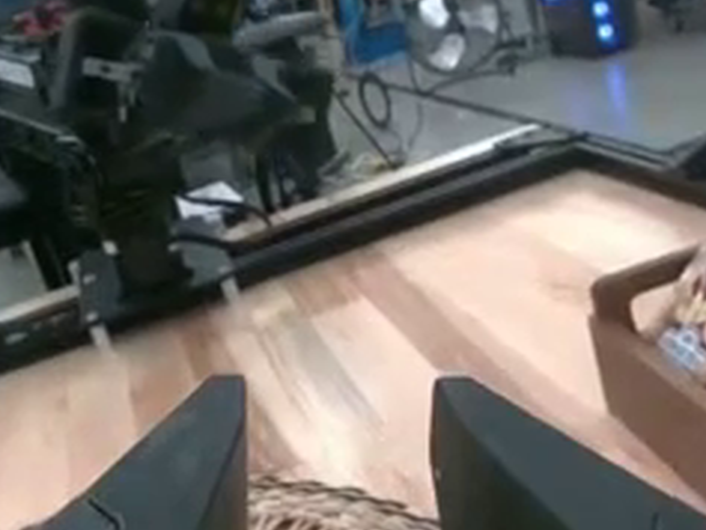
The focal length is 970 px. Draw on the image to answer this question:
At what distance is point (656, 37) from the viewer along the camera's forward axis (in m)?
5.086

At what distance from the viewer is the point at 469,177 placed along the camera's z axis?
2.740ft

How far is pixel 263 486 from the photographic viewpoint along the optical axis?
48.2 centimetres

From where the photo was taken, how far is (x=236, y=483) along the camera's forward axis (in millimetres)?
88

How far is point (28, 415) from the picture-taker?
64.5 centimetres

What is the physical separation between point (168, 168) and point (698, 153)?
14.83 inches

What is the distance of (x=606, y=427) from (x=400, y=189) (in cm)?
42.0

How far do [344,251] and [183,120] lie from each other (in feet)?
0.865

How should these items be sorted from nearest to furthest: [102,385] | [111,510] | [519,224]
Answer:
[111,510] < [102,385] < [519,224]

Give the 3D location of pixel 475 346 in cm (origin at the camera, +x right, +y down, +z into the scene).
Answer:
(6.9, 4.7, 57.3)

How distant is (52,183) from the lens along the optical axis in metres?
1.096

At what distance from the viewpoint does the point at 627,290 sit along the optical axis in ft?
1.514

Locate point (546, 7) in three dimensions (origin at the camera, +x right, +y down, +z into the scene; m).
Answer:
(0.985, -1.335, 5.109)

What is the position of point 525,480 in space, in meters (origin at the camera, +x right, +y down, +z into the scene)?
(0.014, 0.017, 0.080)

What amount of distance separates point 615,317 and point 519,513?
397mm

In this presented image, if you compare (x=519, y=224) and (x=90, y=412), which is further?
(x=519, y=224)

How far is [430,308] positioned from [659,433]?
9.05 inches

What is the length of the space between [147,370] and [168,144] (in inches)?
6.67

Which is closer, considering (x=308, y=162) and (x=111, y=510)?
(x=111, y=510)

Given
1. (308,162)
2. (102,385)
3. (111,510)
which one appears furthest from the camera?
(102,385)

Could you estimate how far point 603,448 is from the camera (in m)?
0.447

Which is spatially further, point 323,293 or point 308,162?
point 323,293

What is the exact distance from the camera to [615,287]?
46.1 cm
